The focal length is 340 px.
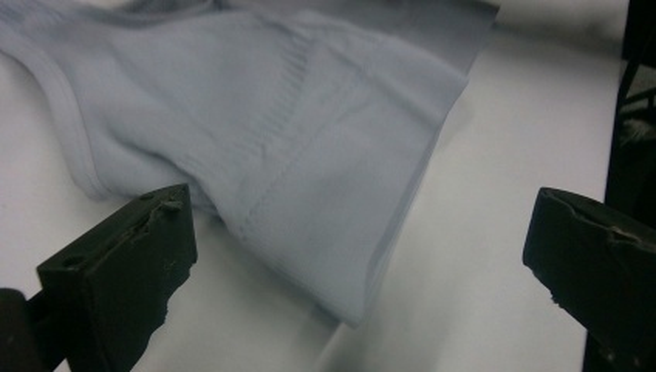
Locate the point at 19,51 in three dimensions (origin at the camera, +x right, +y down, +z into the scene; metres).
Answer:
(-0.177, -0.077, 0.191)

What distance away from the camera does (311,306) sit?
15.5cm

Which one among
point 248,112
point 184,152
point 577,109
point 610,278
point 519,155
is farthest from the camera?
point 577,109

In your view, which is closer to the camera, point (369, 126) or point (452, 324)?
point (452, 324)

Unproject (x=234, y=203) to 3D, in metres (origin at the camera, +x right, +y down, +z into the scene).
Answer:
(-0.038, 0.007, 0.138)

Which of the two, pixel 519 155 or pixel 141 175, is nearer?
pixel 141 175

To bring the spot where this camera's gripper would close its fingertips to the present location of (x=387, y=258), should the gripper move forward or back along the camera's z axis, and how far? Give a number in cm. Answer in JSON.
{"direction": "forward", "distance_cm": 5.2}

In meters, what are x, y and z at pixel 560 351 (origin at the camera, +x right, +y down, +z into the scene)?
(0.104, 0.074, 0.150)

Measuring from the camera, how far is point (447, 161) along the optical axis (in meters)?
0.205

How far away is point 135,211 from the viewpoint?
0.074m

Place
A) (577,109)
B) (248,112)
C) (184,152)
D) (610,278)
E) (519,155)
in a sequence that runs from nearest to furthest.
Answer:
(610,278), (184,152), (248,112), (519,155), (577,109)

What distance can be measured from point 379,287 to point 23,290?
16.3 cm

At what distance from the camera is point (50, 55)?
0.185 metres

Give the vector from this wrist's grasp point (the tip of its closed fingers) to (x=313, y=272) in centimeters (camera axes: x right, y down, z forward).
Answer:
(-1.5, 2.6, 1.8)

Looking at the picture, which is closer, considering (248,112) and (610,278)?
(610,278)

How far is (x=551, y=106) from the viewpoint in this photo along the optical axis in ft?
0.780

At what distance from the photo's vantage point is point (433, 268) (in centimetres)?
16.8

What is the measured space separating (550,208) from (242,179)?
11.2 centimetres

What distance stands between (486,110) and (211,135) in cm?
18.2

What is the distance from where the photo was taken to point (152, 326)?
2.81 inches

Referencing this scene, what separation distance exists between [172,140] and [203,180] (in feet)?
0.092

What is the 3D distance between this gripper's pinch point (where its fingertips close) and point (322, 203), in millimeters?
40

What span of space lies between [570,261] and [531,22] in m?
0.302

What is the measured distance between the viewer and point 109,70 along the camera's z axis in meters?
0.181

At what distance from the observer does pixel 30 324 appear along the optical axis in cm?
5.0

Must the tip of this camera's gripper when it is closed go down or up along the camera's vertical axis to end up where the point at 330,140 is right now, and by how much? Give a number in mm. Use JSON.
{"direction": "up", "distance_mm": 31}

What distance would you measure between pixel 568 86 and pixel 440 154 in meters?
0.132
